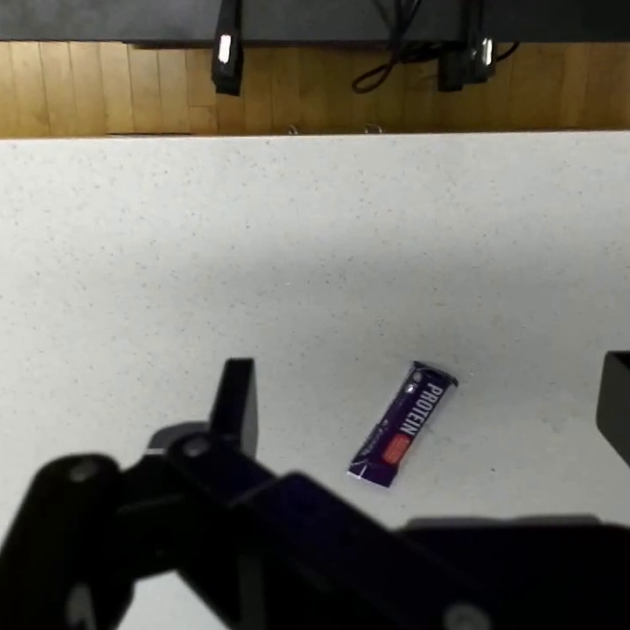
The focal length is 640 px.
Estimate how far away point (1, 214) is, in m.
0.552
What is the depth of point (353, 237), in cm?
58.9
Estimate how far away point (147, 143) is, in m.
0.545
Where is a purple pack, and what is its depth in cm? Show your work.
Position in the image: (403, 427)
Edge pixels: (367, 481), (438, 369)
Apparent span = √((438 − 367)² + (481 − 369)²) = 133 px
True span ≈ 13.8 cm
Depth = focal length × true span / apparent span = 640 × 13.8 / 133 = 66.4 cm
